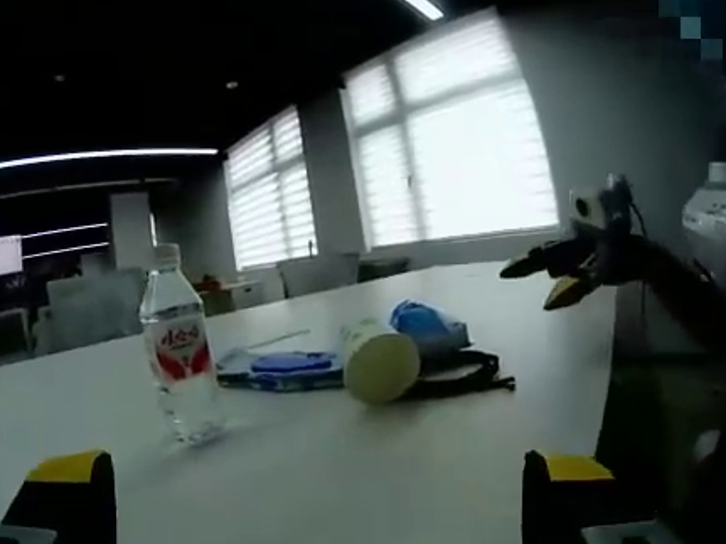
Q1. Let me check the distance from the white table at pixel x=351, y=538 to the blue packet at pixel x=427, y=324. Measure in mm.
A1. 271 mm

Q2. Pick the farther one: point x=437, y=152 or the blue packet at pixel x=427, y=324.
A2. point x=437, y=152

Q3. Give me the depth of the paper cup at pixel x=381, y=362. Measure in mm.
A3. 309 mm

Q4. Which of the white table at pixel x=351, y=538 and point x=571, y=177 is at the front, depth-wise?
A4. the white table at pixel x=351, y=538

Q5. dist the paper cup at pixel x=381, y=362 to point x=571, y=177? Measure in mm.
A5. 2352 mm

